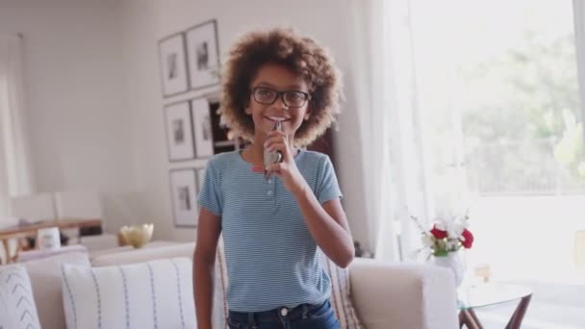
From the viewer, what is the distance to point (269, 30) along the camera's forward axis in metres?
1.37

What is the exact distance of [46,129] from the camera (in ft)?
19.7

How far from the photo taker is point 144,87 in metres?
6.18

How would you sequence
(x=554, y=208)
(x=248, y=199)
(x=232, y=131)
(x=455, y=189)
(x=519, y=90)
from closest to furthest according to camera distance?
(x=248, y=199) < (x=232, y=131) < (x=455, y=189) < (x=554, y=208) < (x=519, y=90)

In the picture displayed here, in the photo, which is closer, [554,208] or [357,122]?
[357,122]

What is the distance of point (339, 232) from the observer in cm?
116

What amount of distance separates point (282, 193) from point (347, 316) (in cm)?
138

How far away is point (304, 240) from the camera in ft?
3.99

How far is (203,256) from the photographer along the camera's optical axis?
1.28 metres

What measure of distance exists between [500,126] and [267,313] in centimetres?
720

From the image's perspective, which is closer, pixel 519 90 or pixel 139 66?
pixel 139 66

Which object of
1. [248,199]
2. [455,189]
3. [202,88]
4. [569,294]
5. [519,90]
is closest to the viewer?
[248,199]

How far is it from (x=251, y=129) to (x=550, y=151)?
676 cm

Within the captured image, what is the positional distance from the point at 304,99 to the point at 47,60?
5372 mm

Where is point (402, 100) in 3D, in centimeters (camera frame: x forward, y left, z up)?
(366, -61, 35)

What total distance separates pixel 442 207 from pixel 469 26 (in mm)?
3764

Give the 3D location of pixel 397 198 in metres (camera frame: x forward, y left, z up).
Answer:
(3.72, -0.59, -0.19)

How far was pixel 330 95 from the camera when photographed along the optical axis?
54.4 inches

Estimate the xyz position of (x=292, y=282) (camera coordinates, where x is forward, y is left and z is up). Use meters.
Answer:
(1.19, 0.00, -0.21)

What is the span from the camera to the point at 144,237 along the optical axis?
3.43 m

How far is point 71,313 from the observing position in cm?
240

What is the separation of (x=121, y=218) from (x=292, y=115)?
5379 mm

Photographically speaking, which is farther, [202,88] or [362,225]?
[202,88]
